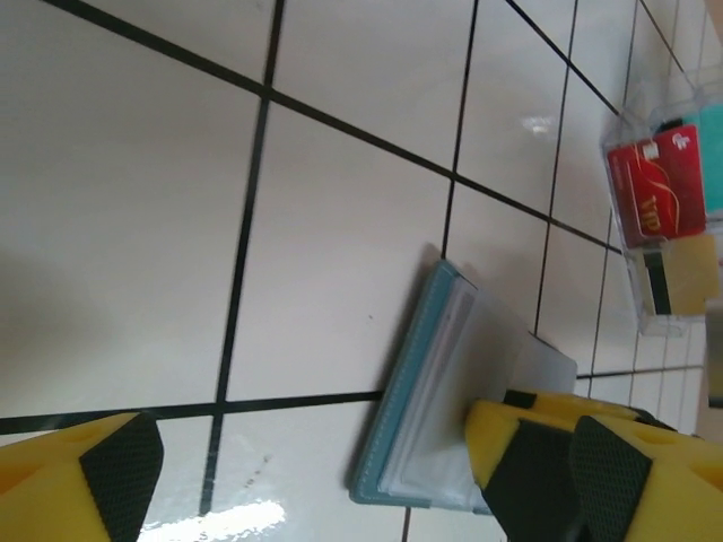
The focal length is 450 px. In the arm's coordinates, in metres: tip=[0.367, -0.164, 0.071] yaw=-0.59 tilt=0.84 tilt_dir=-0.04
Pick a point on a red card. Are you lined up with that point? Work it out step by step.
Red card: at (656, 174)
Where the gripper would land if it went straight down: (227, 375)
Gap right in the picture ≈ 0.313 m
Gap up in the picture ≈ 0.093 m
Picture right, in the arm's axes = (cos(yaw), sin(yaw)) = (cos(-0.59), sin(-0.59)) = (0.831, -0.556)
Picture up, in the arm's axes = (-sin(yaw), cos(yaw)) = (0.556, 0.831)
Move = gap right · picture right + gap up · picture up = 0.313 · (0.831, -0.556) + 0.093 · (0.556, 0.831) = (0.312, -0.097) m
Goal = tip + move = (0.367, -0.164) + (0.312, -0.097) = (0.679, -0.261) m
Distance to move = √(0.312² + (-0.097)²) = 0.327 m
Lined up (within 0.02 m)? 0.327 ≥ 0.02, so no
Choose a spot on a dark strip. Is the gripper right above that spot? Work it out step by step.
Dark strip: at (472, 25)
Where the gripper would land if it went straight down: (227, 375)
Gap right in the picture ≈ 0.122 m
Gap up in the picture ≈ 0.144 m
Picture right, in the arm's axes = (cos(yaw), sin(yaw)) = (cos(-0.59), sin(-0.59)) = (0.831, -0.556)
Picture up, in the arm's axes = (-sin(yaw), cos(yaw)) = (0.556, 0.831)
Move = gap right · picture right + gap up · picture up = 0.122 · (0.831, -0.556) + 0.144 · (0.556, 0.831) = (0.181, 0.052) m
Goal = tip + move = (0.367, -0.164) + (0.181, 0.052) = (0.548, -0.112) m
Distance to move = √(0.181² + 0.052²) = 0.188 m
Lined up (within 0.02 m)? 0.188 ≥ 0.02, so no
